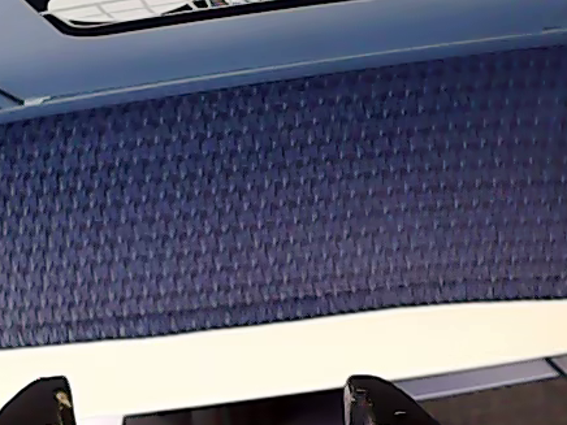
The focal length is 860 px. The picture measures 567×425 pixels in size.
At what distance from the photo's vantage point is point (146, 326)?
298 millimetres

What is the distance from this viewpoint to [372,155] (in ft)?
0.978

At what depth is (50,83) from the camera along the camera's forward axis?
0.269m

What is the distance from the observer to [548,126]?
0.980 ft

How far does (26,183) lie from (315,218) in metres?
0.102

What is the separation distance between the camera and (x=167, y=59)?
10.41 inches

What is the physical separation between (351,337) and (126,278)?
0.386ft

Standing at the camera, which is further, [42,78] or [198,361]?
[198,361]

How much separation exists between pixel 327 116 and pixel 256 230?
4.7 cm

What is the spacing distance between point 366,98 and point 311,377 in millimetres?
139

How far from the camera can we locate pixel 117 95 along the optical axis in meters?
0.291

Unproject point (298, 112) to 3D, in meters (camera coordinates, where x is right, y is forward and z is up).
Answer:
(0.005, 0.297, 0.035)

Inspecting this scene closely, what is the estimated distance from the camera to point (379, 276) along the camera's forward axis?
0.300 m

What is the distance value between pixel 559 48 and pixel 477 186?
0.188 ft

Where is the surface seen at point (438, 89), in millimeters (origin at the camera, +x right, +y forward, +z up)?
(54, 297, 43)

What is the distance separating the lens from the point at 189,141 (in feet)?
0.974

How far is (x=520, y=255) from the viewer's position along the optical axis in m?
0.301

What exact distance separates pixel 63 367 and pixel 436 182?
0.186 m

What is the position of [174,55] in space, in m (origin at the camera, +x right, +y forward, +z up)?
(-0.033, 0.261, 0.048)
